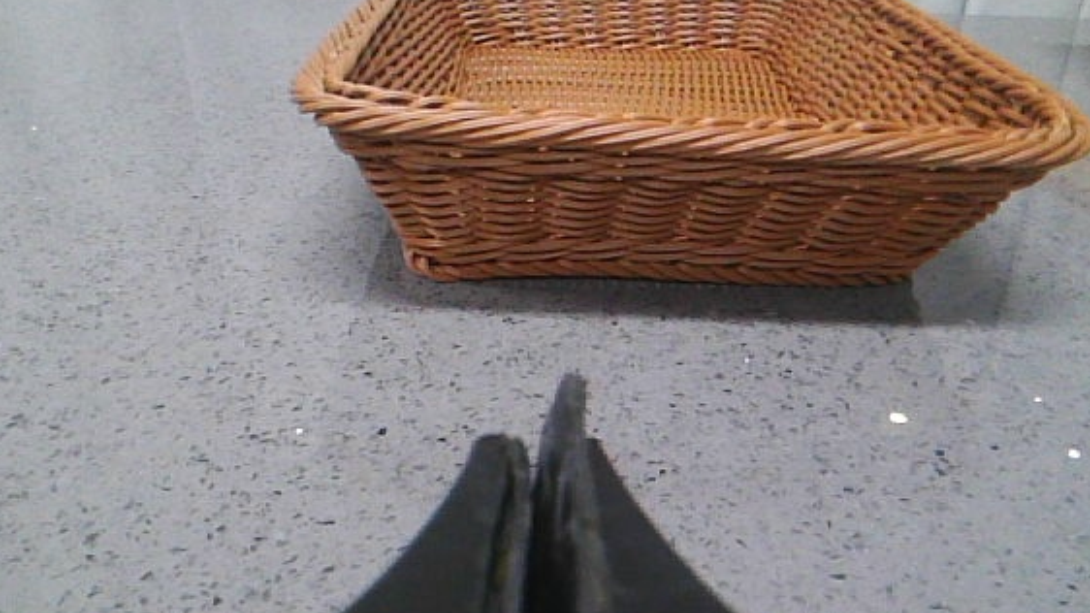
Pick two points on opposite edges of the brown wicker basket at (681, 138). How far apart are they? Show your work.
Real size ≈ 23.6 cm
Edges: (299, 105), (1086, 117)
Size in pixels = √((1086 − 299)² + (117 − 105)²) = 787 px
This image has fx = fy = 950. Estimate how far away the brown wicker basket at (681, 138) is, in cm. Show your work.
Depth = focal length × real size / size in pixels = 950 × 23.6 / 787 = 28.5 cm
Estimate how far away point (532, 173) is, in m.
0.278
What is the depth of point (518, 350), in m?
0.287
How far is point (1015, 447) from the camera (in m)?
0.254
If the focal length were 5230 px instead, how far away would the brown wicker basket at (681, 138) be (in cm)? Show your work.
Depth = focal length × real size / size in pixels = 5230 × 23.6 / 787 = 156.8 cm
